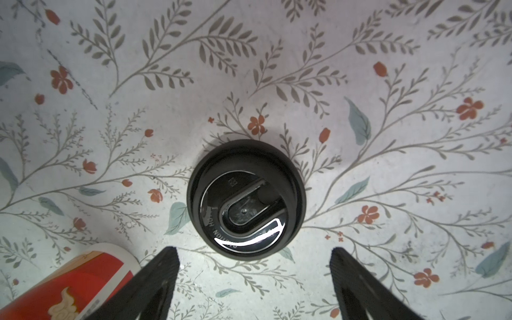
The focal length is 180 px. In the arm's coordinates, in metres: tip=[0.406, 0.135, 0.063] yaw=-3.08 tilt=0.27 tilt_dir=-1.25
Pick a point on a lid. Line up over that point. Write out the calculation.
Lid: pixel (246, 199)
Spot straight below the gripper: (258, 224)
Gap right in the picture ≈ -0.009 m
Gap up in the picture ≈ 0.017 m
Picture right, in the arm's axes = (cos(yaw), sin(yaw)) = (cos(-3.08), sin(-3.08)) = (-0.998, -0.062)
Picture up, in the arm's axes = (-sin(yaw), cos(yaw)) = (0.062, -0.998)
Move = gap right × picture right + gap up × picture up = -0.009 × (-0.998, -0.062) + 0.017 × (0.062, -0.998) = (0.010, -0.016) m
Target = tip + move = (0.406, 0.135) + (0.010, -0.016) = (0.416, 0.119) m
Length of the move = √(0.010² + (-0.016)²) = 0.019 m
Already lined up (within 0.02 m)? 0.019 < 0.02, so yes
